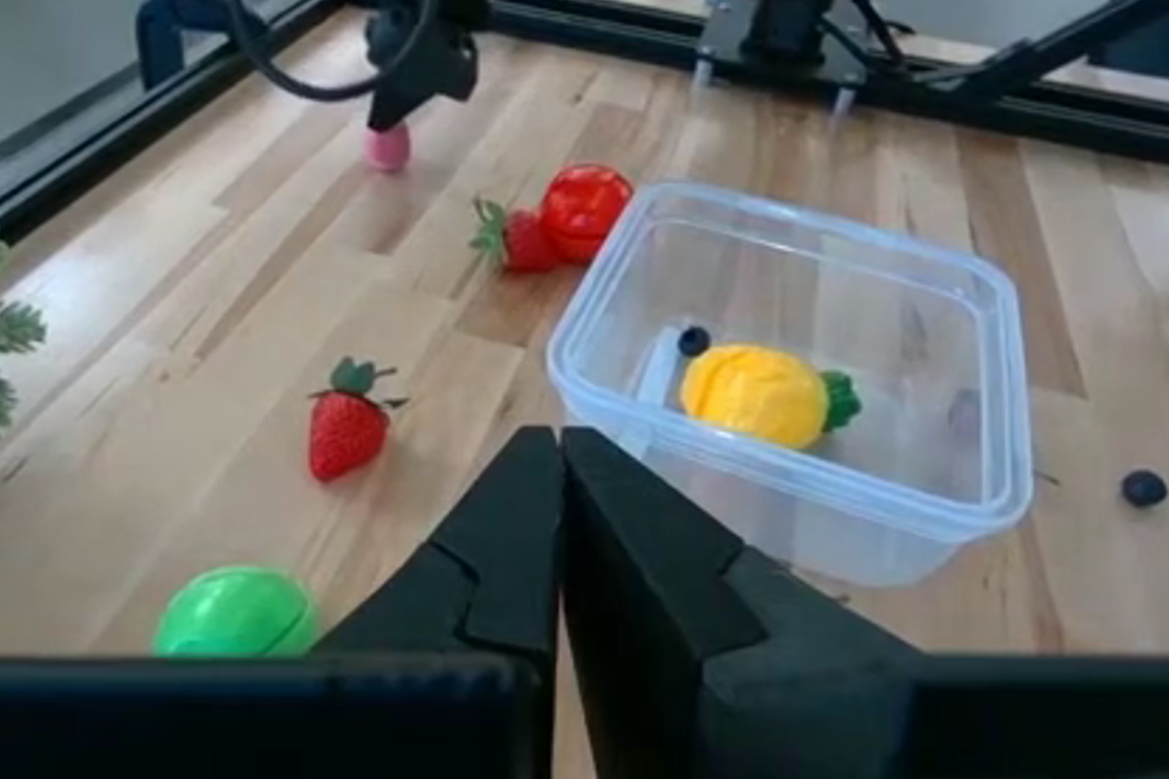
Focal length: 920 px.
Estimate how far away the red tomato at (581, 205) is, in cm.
49.5
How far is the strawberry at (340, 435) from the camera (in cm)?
39.3
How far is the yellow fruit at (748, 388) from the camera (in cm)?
40.5
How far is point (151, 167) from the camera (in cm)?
54.9
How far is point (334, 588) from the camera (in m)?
0.331
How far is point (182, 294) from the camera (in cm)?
45.6
